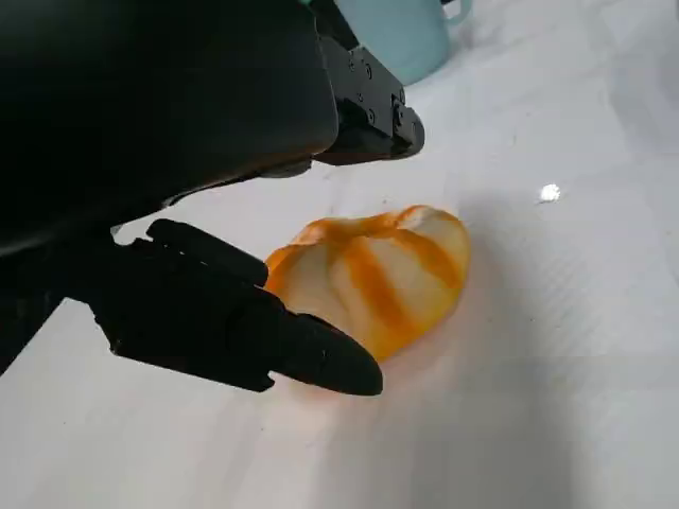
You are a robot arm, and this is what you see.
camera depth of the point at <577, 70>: 0.26 metres
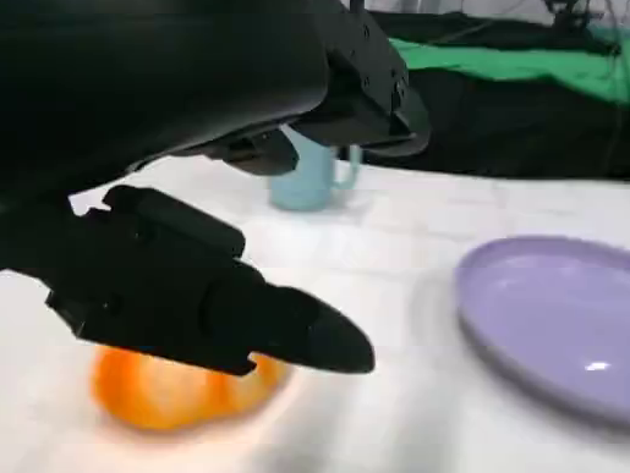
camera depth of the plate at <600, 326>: 0.34 metres
